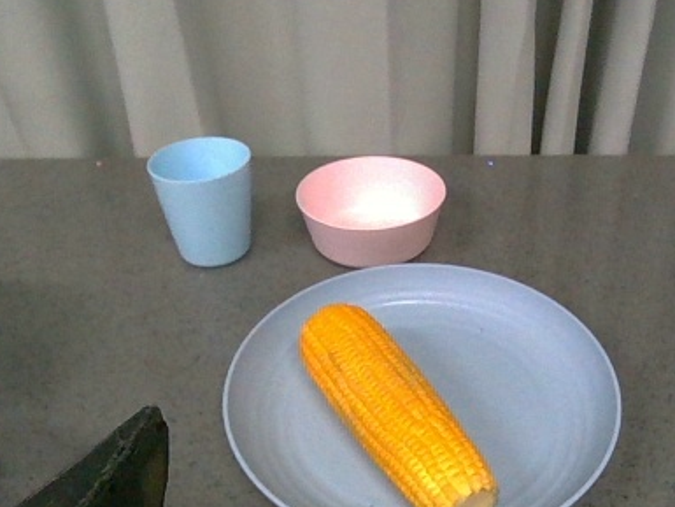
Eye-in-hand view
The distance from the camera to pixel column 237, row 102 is seventy-three centimetres.
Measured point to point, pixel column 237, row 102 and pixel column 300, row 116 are seven centimetres apart.
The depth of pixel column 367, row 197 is sixty centimetres.
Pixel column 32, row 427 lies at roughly forty-three centimetres from the camera.
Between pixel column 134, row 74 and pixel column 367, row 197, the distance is twenty-seven centimetres.
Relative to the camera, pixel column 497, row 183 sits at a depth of sixty-six centimetres.
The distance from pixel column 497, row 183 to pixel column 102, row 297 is thirty-six centimetres.
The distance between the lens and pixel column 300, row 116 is seventy-two centimetres.
